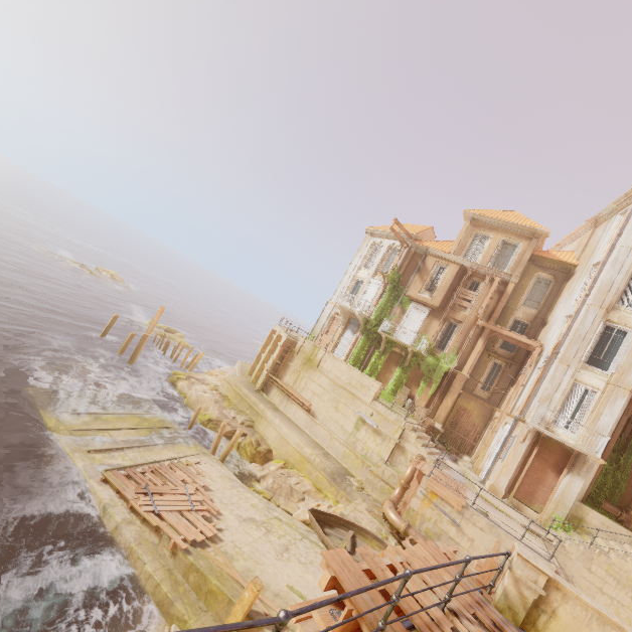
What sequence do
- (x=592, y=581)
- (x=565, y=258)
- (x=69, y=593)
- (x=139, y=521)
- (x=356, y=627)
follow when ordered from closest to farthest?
(x=356, y=627) → (x=69, y=593) → (x=139, y=521) → (x=592, y=581) → (x=565, y=258)

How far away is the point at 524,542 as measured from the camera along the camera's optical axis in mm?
13178

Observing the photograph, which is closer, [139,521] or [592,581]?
[139,521]

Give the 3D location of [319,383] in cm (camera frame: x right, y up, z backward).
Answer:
(28, -501, -2362)

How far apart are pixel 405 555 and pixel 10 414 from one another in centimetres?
1899

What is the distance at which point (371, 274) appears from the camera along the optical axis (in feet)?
99.8

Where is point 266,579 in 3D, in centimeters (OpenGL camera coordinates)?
(-170, -903, -1098)

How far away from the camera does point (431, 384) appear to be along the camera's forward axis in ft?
80.9

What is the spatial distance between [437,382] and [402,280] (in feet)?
30.5

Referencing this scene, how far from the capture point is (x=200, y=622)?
9.46m

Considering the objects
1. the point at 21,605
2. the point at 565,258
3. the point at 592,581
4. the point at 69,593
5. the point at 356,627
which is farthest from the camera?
the point at 565,258

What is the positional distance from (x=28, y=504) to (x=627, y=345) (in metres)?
28.3

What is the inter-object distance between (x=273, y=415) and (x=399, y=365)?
10.8 metres

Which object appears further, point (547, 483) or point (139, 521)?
point (547, 483)

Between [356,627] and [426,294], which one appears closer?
[356,627]

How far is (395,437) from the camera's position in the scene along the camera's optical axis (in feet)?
63.6

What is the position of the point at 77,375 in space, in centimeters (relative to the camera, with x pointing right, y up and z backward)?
(-1549, -392, -2102)

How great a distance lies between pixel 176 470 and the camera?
15623 millimetres

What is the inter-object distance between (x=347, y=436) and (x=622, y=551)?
1368 centimetres

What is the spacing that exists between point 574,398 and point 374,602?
1939cm

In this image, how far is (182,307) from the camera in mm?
71388

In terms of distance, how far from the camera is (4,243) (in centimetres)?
4500

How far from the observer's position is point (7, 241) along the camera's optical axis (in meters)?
46.9
